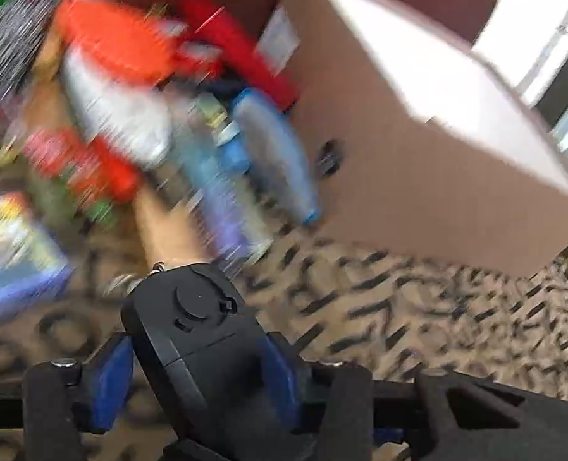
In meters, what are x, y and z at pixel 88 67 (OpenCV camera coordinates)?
(-0.115, -0.099, 0.253)

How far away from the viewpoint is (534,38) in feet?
2.093

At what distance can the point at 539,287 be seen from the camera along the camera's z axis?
472mm

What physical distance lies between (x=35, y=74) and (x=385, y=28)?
1.258 feet

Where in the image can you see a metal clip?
(124, 284)

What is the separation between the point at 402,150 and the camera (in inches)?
10.85

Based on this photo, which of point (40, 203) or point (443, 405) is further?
point (40, 203)

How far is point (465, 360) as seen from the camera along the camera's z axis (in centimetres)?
33.1

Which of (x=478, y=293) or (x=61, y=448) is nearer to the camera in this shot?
(x=61, y=448)

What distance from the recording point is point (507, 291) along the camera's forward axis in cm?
43.5

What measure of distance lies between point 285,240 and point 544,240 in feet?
0.887

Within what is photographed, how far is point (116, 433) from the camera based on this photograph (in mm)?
180

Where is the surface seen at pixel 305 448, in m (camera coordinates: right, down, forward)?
(0.009, 0.070, 0.141)

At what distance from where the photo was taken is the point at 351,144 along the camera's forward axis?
30.3cm

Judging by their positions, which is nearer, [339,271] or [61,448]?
[61,448]

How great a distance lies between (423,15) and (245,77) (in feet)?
0.934

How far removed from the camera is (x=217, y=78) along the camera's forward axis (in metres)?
0.346

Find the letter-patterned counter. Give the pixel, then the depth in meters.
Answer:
[395, 307], 0.328 meters

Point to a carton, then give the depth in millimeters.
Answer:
(427, 131), 264 millimeters

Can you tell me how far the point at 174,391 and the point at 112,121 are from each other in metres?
0.162
